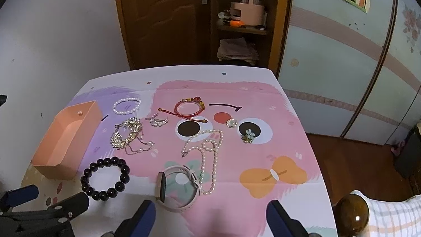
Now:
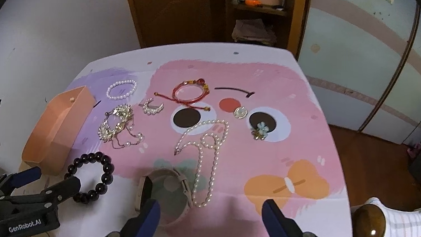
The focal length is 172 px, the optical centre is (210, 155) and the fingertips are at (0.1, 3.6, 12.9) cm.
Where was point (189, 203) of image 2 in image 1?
[199, 191]
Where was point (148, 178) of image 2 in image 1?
[164, 174]
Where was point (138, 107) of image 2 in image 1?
[145, 121]
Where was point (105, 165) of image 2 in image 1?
[122, 167]
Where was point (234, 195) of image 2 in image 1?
[232, 183]
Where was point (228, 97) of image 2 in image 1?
[220, 111]
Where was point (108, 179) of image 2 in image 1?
[126, 178]
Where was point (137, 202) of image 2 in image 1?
[157, 193]
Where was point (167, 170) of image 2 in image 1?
[178, 167]
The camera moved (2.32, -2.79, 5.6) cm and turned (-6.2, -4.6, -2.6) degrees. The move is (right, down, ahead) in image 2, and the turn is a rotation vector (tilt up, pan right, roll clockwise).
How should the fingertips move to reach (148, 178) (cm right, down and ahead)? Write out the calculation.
Same point in image 1: (164, 174)
Lens distortion: small
Corrected for the turn = (164, 174) rotated by (6.2, 4.6, 2.6) degrees = (178, 153)
Parallax in x = 178 − 148 = 30 px
Pixels from centre = 178 − 210 = -32 px
Depth = (focal length × move right − pixels from centre × move ahead) ÷ parallax = (172 × 2.32 − (-32) × 5.6) ÷ 30 = (399.04 − (-179.2)) ÷ 30 = 578.24 ÷ 30 = 19.3 cm
Right of the camera ≈ -7.3 cm
Down from the camera ≈ 2.6 cm
Offset = (right, down, depth) − fingertips = (-7.3, 2.6, 19.3) − (0.1, 3.6, 12.9) = (-7.4, -1.0, 6.4) cm
If I closed now, would that point be between the fingertips? no
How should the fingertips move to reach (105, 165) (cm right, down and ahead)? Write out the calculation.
Same point in image 1: (122, 167)
Lens distortion: too large to triangulate
Depth ≈ 19.9 cm
Right of the camera ≈ -14.1 cm
Down from the camera ≈ 1.3 cm
Offset = (right, down, depth) − fingertips = (-14.1, 1.3, 19.9) − (0.1, 3.6, 12.9) = (-14.2, -2.3, 7.0) cm
If I closed now, would that point be between the fingertips? no
